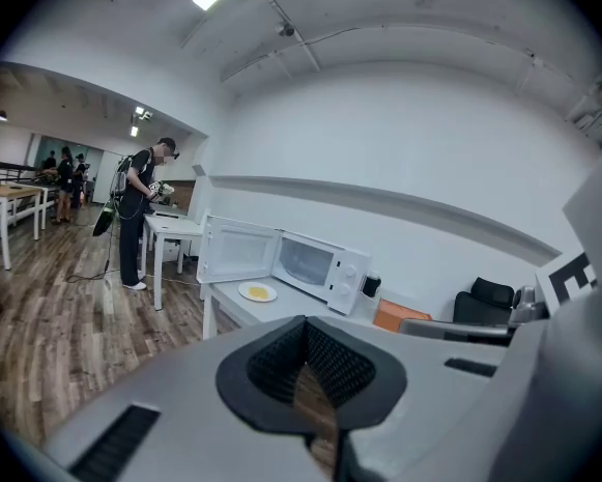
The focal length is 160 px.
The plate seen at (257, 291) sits 59.3 centimetres from the camera.
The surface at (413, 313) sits 55.4 centimetres from the camera.
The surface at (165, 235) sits 108.8 centimetres from the camera.
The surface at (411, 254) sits 107.0 centimetres from the camera.
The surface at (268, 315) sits 47.4 centimetres from the camera.
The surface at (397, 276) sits 111.4 centimetres from the camera.
